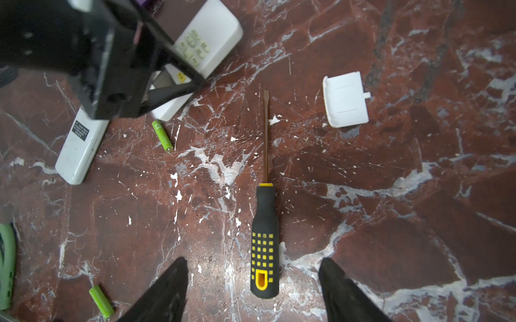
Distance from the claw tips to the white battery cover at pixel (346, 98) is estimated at 16.4 cm.
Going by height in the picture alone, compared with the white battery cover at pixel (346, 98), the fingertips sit lower.
